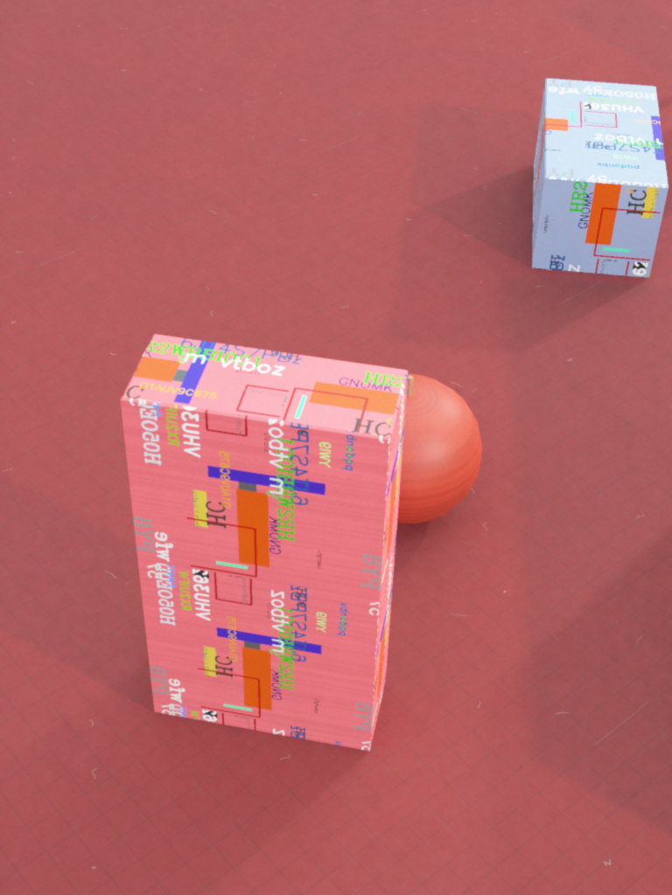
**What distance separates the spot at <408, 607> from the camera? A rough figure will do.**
I'd estimate 61 centimeters.

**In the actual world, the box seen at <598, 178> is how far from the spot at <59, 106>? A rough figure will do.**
roughly 40 centimeters

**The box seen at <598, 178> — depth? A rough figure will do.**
77 centimeters, roughly.

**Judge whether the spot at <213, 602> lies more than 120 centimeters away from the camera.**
nope

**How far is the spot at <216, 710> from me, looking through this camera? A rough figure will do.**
I'd estimate 55 centimeters.

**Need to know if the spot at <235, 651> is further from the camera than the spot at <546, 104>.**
nope

